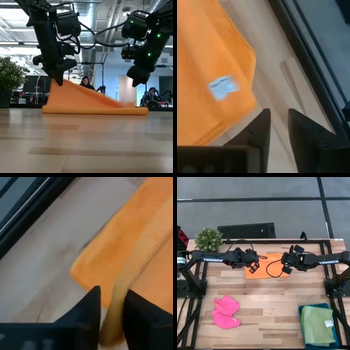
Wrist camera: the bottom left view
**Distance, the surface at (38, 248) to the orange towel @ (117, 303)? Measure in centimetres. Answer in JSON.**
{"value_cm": 19.3}

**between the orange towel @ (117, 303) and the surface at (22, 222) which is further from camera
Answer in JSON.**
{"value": "surface at (22, 222)"}

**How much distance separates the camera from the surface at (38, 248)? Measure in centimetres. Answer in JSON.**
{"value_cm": 24.8}

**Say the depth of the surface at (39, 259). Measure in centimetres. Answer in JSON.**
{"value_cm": 24.4}

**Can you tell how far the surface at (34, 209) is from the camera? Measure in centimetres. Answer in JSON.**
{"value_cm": 25.0}

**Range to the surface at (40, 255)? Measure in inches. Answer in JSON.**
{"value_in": 9.6}

